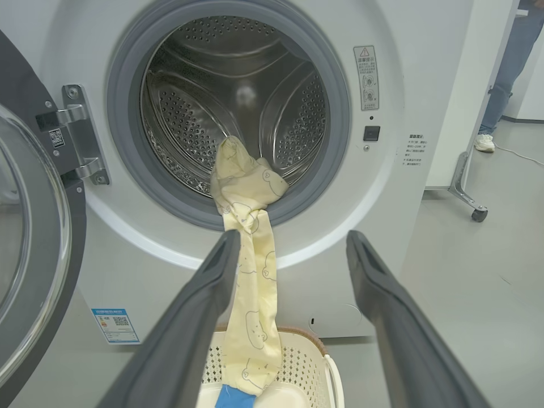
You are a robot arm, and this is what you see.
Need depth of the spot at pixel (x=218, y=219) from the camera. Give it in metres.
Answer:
Looks like 0.471 m.
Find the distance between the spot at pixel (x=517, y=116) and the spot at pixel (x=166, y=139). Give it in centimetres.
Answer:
Best guess: 330.0 cm.
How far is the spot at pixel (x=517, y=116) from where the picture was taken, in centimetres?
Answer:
244.4 cm, roughly.
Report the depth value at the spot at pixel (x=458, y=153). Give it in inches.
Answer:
Estimated at 45.6 in.
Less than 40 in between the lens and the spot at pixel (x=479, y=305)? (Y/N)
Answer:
Y
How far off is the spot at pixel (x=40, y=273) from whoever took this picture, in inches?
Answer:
I'd say 11.9 in.
